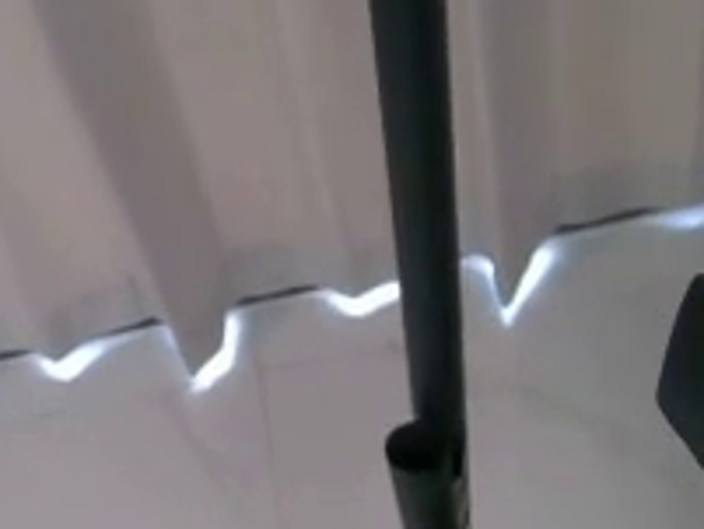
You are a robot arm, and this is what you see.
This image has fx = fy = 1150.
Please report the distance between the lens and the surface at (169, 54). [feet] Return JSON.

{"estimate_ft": 4.0}

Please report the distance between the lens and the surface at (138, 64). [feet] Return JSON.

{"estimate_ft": 4.0}

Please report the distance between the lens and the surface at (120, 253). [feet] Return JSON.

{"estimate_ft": 4.6}

